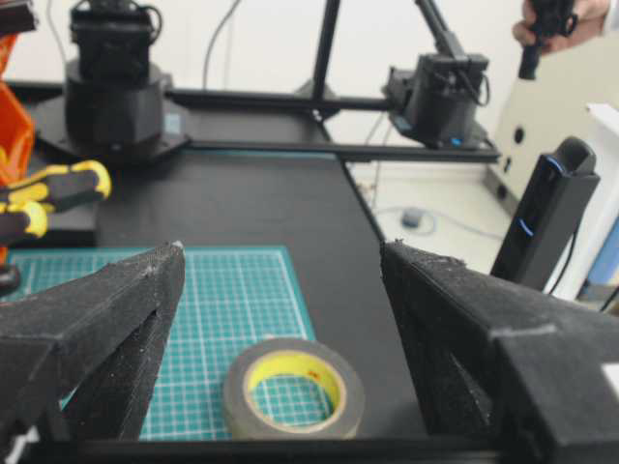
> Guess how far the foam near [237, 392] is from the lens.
Around 0.501 m.
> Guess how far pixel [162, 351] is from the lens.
Around 0.146 m.
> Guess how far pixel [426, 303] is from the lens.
Around 0.126 m.
